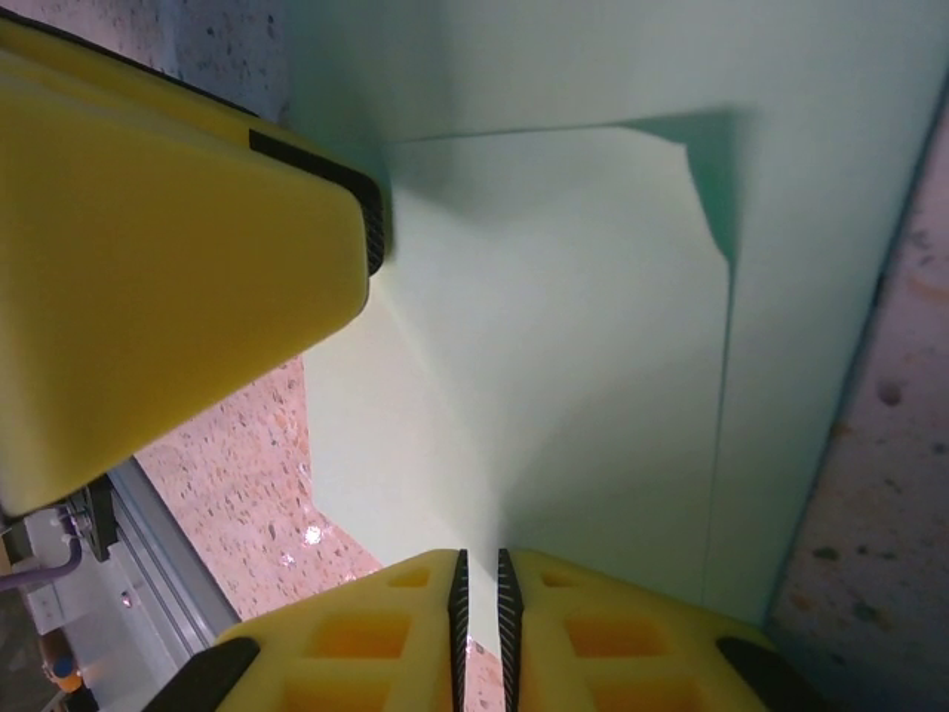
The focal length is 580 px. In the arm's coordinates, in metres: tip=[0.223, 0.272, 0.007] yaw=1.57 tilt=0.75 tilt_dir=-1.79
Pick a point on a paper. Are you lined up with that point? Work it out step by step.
Paper: at (519, 392)
Where the gripper would land if it went straight down: (502, 565)
Error right in the image ≈ 0.004 m
Error up in the image ≈ 0.032 m
Image right, in the arm's axes = (cos(yaw), sin(yaw)) = (cos(1.57), sin(1.57)) = (0.001, 1.000)
Image up, in the arm's axes = (-sin(yaw), cos(yaw)) = (-1.000, 0.001)
Move = error right · image right + error up · image up = 0.004 · (0.001, 1.000) + 0.032 · (-1.000, 0.001) = (-0.032, 0.004) m
Target = tip + move = (0.223, 0.272) + (-0.032, 0.004) = (0.191, 0.276) m
Distance to move = √((-0.032)² + 0.004²) = 0.032 m
Lined up (within 0.02 m)? 0.032 ≥ 0.02, so no
